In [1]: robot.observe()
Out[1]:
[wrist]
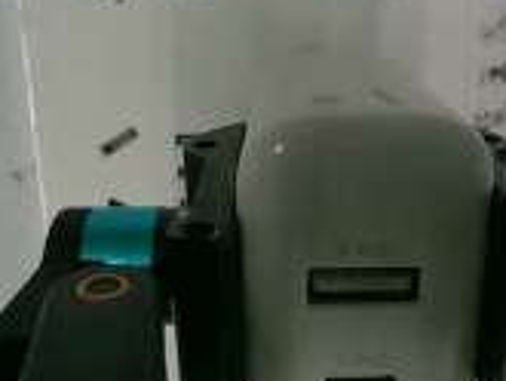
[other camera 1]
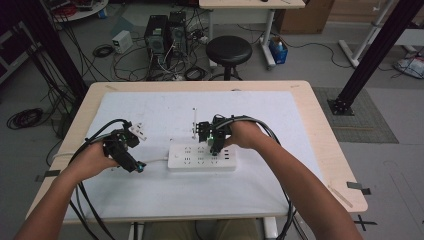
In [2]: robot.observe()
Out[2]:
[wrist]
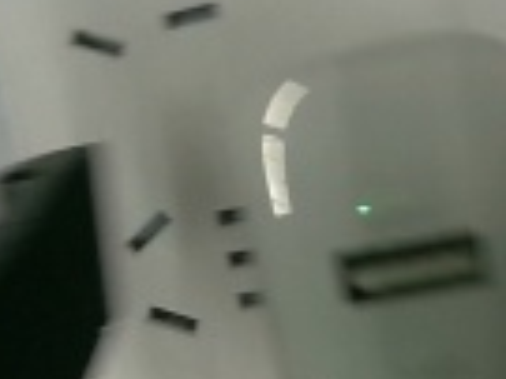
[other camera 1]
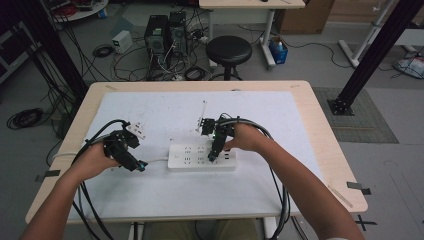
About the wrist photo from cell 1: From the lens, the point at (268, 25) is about 12.5 cm away.
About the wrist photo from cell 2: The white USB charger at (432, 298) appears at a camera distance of 11.8 cm.
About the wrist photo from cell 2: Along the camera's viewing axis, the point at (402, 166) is 11.6 cm out.
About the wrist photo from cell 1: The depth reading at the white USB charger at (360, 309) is 8.6 cm.
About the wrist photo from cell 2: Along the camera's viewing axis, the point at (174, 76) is 11.9 cm out.
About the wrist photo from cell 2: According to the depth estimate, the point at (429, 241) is 11.7 cm from the camera.
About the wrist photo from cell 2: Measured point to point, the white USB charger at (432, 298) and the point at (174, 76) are 4.9 cm apart.
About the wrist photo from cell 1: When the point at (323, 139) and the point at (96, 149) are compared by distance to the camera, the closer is the point at (323, 139).
